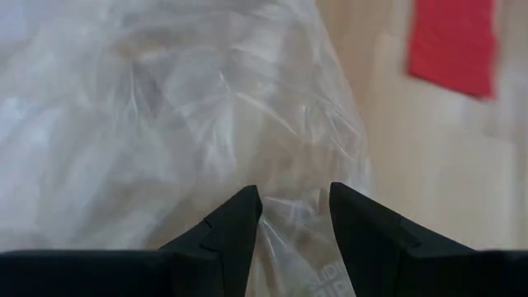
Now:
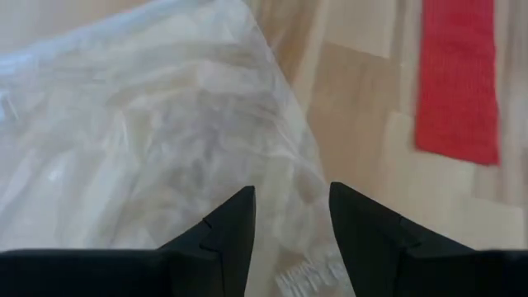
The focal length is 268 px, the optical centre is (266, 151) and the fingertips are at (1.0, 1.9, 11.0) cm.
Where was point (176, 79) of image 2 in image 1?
out of view
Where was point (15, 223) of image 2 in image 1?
out of view
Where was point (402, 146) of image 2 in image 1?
[393, 73]
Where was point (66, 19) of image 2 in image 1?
out of view
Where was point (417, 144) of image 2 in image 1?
[410, 71]
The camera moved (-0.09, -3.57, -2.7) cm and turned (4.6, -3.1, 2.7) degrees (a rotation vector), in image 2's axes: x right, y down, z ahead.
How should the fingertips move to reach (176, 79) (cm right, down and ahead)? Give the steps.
Match in image 1: out of view, so can't triangulate
Depth ≈ 15.1 cm
Right of the camera = (x - centre x) · depth / focal length = (176 - 266) · 15.1 / 268 = -5.1 cm
Down from the camera = (y - centre y) · depth / focal length = (79 - 151) · 15.1 / 268 = -4.1 cm
Offset = (right, down, depth) - fingertips = (-5.1, -4.1, 15.1) - (1.0, 1.9, 11.0) = (-6.1, -6.0, 4.1) cm
Between the fingers? no
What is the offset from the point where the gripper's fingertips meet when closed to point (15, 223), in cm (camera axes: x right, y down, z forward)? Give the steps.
Match in image 1: out of view, so can't triangulate
Depth ≈ 12.5 cm
Right of the camera ≈ -11.9 cm
Down from the camera ≈ 3.4 cm
Offset = (right, down, depth) - fingertips = (-11.9, 3.4, 12.5) - (1.0, 1.9, 11.0) = (-12.9, 1.5, 1.5) cm
Between the fingers? no
